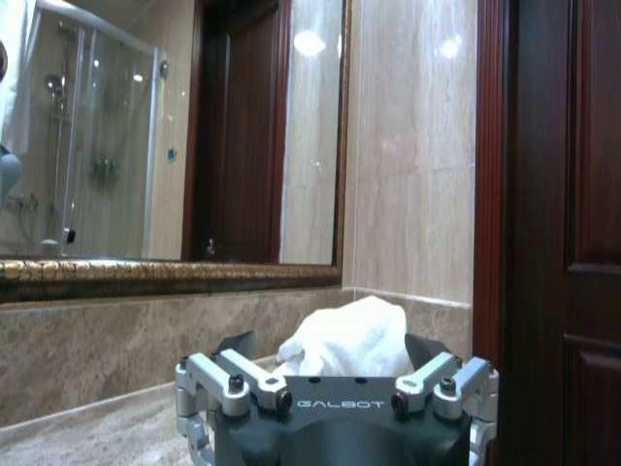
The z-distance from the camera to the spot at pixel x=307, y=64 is one hundred twenty-three centimetres.
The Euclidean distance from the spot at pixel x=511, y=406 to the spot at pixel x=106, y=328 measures ninety-four centimetres.
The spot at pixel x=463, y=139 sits eighty-eight centimetres from the camera.
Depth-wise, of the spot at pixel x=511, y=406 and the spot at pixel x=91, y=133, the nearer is the spot at pixel x=511, y=406.
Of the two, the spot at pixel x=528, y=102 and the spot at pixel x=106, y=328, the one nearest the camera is the spot at pixel x=106, y=328.
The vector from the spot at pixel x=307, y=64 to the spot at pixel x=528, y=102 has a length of seventy-five centimetres.
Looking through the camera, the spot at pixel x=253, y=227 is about one hundred thirty-five centimetres away.
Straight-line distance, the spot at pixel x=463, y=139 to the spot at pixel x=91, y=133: one hundred fifty centimetres.
